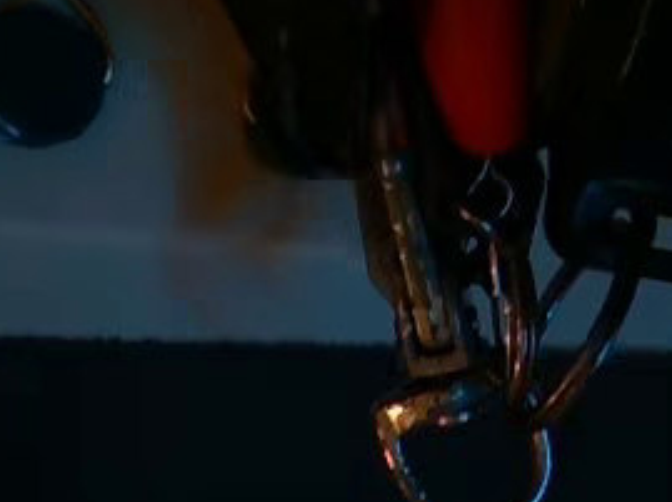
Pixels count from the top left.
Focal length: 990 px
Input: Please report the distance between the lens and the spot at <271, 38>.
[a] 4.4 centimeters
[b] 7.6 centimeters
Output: b
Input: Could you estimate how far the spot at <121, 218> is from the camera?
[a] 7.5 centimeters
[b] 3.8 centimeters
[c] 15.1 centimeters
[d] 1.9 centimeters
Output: c
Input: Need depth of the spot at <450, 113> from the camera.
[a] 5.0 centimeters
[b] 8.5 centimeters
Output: b
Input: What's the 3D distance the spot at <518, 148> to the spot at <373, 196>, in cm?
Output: 1.4 centimeters
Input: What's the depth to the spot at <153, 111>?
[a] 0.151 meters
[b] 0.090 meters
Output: a
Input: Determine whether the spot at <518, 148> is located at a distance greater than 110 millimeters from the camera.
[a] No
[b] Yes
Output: a
